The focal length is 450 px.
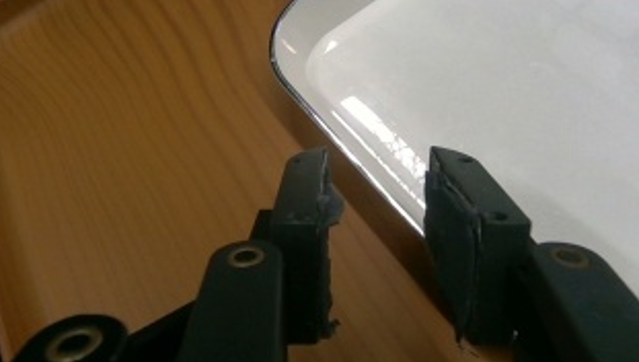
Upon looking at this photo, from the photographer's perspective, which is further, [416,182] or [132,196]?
[132,196]

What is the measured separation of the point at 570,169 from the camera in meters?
0.131

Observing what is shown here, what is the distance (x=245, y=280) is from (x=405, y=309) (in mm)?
74

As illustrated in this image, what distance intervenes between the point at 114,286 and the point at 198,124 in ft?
0.209

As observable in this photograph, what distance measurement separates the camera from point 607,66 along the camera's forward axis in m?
0.142

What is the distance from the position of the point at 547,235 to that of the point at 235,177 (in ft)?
0.333

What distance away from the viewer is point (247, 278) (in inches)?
2.58

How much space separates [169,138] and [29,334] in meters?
0.077

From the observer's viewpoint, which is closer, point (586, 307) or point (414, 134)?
point (586, 307)

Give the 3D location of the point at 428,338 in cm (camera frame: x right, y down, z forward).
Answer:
(3.0, 4.3, 12.2)

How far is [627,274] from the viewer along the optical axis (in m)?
0.116

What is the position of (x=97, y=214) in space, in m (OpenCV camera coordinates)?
(-0.080, 0.012, 0.165)

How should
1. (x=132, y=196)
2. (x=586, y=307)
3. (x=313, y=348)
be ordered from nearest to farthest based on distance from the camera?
(x=586, y=307)
(x=313, y=348)
(x=132, y=196)

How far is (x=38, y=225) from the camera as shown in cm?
16.8

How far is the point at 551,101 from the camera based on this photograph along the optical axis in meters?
0.141

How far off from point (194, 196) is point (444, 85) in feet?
0.315

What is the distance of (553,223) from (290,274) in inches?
3.47

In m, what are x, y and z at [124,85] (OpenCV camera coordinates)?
(-0.082, -0.040, 0.190)

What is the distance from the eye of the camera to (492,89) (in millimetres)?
148

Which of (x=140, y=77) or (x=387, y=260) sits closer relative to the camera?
(x=387, y=260)

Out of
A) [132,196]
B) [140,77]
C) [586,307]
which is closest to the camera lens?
[586,307]

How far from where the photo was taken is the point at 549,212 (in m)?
0.127

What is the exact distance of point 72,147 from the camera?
18.1 cm
